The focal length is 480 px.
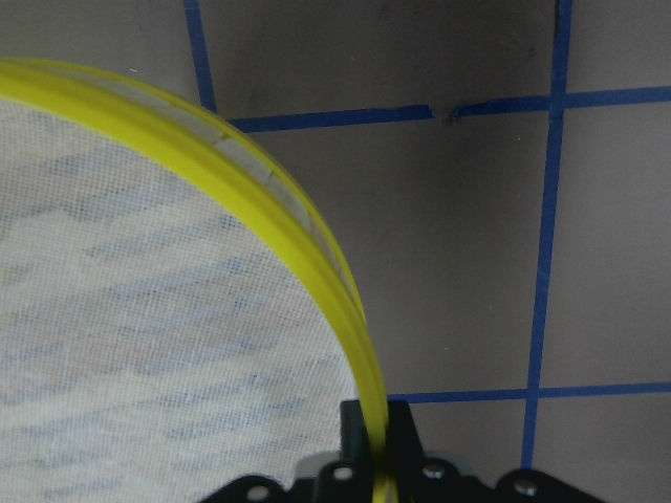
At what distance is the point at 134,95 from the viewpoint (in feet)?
0.36

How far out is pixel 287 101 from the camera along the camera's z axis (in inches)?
13.06

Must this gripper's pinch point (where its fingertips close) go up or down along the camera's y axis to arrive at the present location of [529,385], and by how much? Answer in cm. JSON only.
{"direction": "down", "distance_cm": 5.6}

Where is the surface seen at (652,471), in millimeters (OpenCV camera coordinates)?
(284, 204, 438)

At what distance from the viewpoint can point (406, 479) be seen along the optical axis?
115 millimetres

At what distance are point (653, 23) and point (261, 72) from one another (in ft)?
0.83

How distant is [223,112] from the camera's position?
33.7 centimetres

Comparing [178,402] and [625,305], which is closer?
[178,402]

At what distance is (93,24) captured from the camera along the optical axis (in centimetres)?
31.9

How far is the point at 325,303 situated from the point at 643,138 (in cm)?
31.2

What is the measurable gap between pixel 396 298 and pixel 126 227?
0.27 metres

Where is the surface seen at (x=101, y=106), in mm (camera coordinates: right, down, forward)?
(-50, -30, 101)

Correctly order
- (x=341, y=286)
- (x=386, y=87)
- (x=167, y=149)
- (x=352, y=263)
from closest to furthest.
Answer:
(x=167, y=149) < (x=341, y=286) < (x=386, y=87) < (x=352, y=263)

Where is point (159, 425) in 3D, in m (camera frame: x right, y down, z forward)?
(-0.063, 0.061, 0.167)

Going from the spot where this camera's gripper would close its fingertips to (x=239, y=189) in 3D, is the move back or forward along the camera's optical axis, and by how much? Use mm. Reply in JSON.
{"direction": "back", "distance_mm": 52}

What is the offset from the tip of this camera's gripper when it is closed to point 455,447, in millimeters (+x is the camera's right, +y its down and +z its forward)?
(92, 120, 276)

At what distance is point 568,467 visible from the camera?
44.0cm

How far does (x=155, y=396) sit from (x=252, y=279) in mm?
57

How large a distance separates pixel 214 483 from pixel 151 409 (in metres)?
0.04

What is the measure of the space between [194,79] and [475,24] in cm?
18.9

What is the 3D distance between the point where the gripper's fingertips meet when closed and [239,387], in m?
0.05

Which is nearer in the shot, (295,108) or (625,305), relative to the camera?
(295,108)

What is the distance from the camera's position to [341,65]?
1.057ft

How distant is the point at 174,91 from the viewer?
0.33m

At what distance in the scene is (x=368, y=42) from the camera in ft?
1.04

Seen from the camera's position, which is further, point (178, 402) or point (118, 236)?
point (178, 402)

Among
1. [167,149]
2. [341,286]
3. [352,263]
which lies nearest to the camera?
[167,149]
